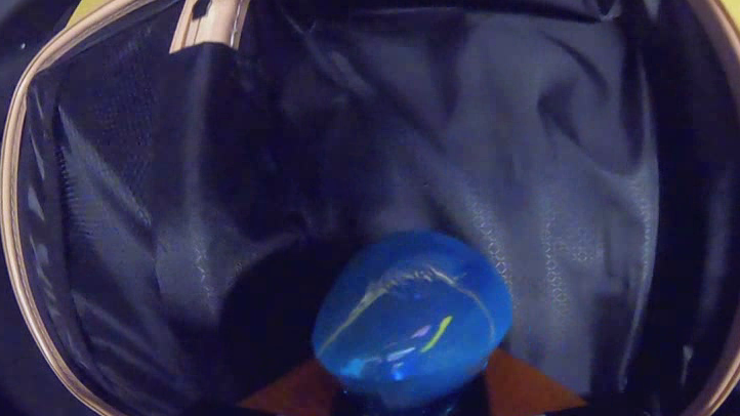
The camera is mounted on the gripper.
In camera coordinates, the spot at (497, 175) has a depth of 143 mm.
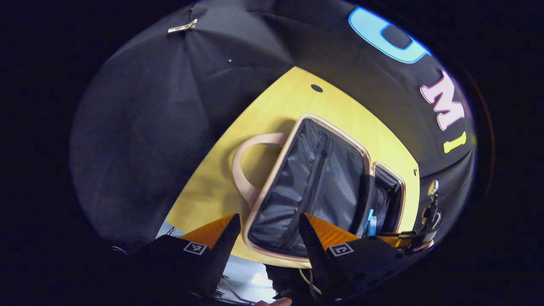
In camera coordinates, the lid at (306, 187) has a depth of 237 mm.
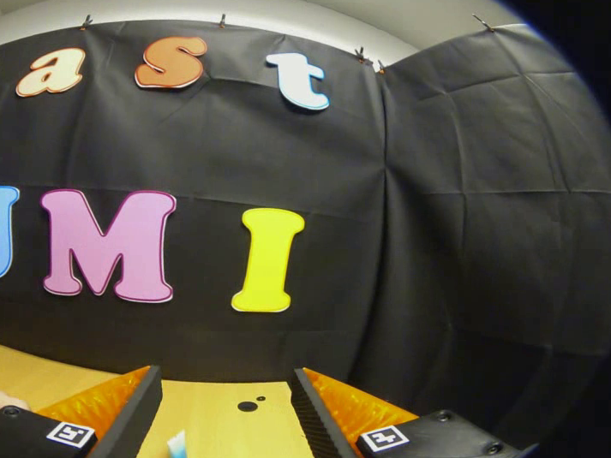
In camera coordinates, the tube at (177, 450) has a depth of 295 mm.
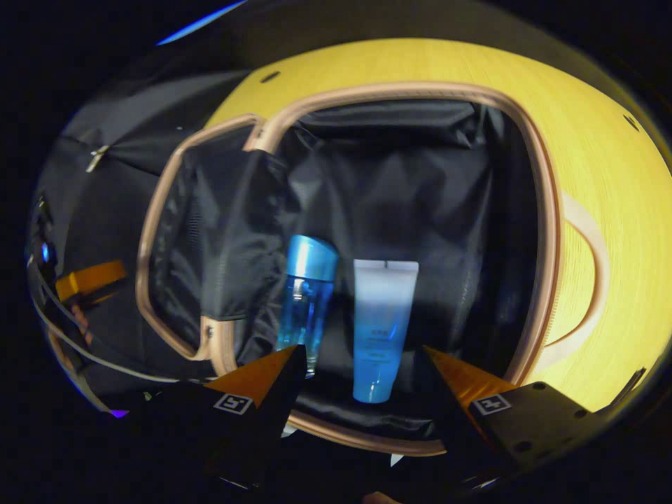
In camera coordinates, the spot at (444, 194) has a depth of 189 mm.
